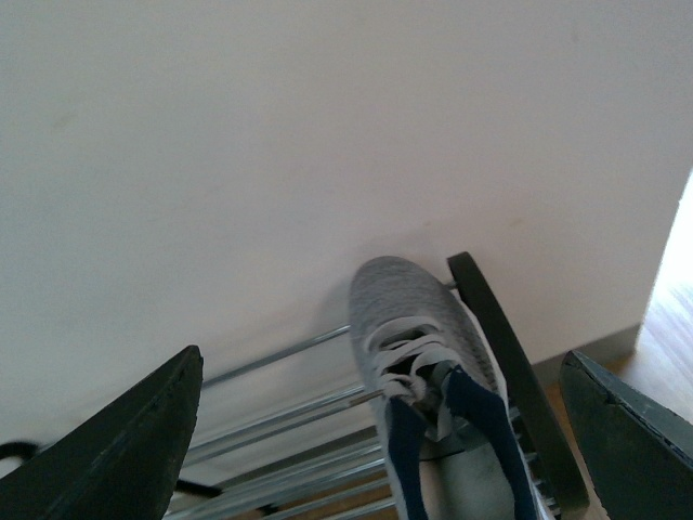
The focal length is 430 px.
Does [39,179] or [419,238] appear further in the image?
[419,238]

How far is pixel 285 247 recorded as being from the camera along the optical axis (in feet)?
1.144

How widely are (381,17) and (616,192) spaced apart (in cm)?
29.0

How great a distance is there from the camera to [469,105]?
0.955 ft

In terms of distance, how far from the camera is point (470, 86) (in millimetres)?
280

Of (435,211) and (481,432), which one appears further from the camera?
(435,211)

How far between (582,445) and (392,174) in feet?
0.826

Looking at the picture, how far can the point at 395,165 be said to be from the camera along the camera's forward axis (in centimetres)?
31.4

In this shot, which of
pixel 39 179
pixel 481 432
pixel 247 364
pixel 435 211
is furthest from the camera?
pixel 247 364

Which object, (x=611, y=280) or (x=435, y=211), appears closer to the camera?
(x=435, y=211)

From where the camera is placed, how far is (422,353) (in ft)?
0.777

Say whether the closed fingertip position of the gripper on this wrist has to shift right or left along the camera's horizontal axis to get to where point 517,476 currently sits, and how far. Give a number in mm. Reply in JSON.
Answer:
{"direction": "right", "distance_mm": 68}

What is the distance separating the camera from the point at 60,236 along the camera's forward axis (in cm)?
29.5

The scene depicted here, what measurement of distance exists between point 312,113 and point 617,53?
0.211 meters

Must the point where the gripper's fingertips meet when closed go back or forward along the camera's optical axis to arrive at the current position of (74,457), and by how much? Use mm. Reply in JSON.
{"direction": "back", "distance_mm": 37}

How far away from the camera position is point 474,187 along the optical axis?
349mm

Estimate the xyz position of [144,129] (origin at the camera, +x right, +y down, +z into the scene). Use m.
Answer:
(-0.119, -0.080, 0.253)

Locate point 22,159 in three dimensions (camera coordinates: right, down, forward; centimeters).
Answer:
(-19.0, -6.2, 25.0)

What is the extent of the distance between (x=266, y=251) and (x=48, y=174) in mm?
153

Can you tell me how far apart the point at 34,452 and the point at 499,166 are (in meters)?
0.542

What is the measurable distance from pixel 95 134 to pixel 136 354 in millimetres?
235

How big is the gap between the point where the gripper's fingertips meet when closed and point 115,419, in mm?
55

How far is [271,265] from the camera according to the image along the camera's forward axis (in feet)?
1.184

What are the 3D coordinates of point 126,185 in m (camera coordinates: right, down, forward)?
(-0.143, -0.051, 0.278)

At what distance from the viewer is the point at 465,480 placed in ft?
0.714

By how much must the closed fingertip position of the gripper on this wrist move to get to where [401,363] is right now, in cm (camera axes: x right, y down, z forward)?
(2.3, 3.3, 14.3)

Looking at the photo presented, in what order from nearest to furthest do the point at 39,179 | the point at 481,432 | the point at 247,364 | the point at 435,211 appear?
the point at 481,432 < the point at 39,179 < the point at 435,211 < the point at 247,364
